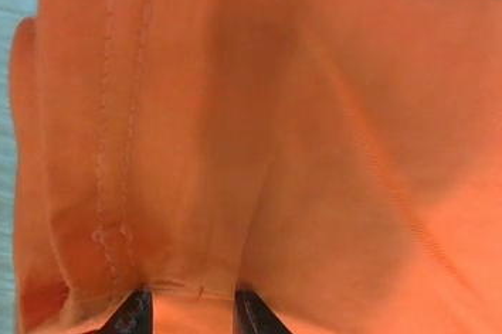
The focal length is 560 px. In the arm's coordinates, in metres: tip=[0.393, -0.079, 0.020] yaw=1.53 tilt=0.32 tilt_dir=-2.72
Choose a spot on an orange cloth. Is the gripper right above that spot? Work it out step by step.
Orange cloth: at (307, 119)
Going straight down, the gripper lands at: (197, 298)
Offset right in the picture ≈ 0.023 m
Offset up in the picture ≈ 0.053 m
Picture right, in the arm's axes = (cos(yaw), sin(yaw)) = (cos(1.53), sin(1.53)) = (0.041, 0.999)
Picture up, in the arm's axes = (-sin(yaw), cos(yaw)) = (-0.999, 0.041)
Move = offset right × picture right + offset up × picture up = 0.023 × (0.041, 0.999) + 0.053 × (-0.999, 0.041) = (-0.052, 0.025) m
Goal = tip + move = (0.393, -0.079) + (-0.052, 0.025) = (0.341, -0.054) m
Length of the move = √((-0.052)² + 0.025²) = 0.058 m
Lined up (within 0.02 m)? 0.058 ≥ 0.02, so no
